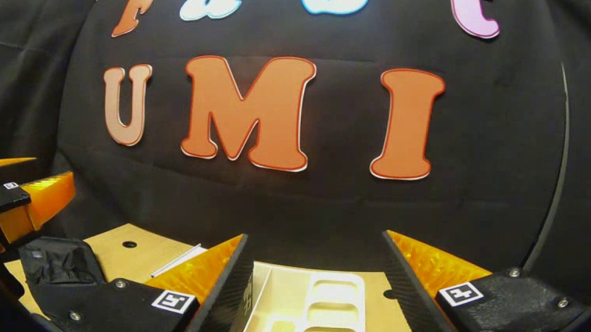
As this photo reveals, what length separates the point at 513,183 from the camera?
0.493 m

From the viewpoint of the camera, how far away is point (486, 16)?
1.295ft

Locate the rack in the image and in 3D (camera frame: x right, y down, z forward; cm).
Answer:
[316,323], at (2.9, 28.8, 32.3)

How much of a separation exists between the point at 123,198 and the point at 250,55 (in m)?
0.741

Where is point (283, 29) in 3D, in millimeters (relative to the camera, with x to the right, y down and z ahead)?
(-34, -379, 531)

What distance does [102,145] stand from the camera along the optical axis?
2.447 ft

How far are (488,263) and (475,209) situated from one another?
26.8 centimetres

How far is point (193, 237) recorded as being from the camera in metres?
0.755

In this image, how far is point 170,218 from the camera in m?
0.754

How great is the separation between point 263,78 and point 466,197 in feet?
2.040

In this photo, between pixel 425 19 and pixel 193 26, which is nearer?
pixel 425 19

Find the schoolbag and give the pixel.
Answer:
[56, 261]

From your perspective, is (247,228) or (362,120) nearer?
(362,120)

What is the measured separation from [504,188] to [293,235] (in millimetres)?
607

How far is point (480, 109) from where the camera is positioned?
0.475 m

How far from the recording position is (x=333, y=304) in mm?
372

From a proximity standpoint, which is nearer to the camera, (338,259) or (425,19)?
(425,19)

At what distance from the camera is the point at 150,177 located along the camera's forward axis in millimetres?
722

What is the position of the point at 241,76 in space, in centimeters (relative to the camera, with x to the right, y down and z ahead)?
(-13.7, -24.6, 57.4)
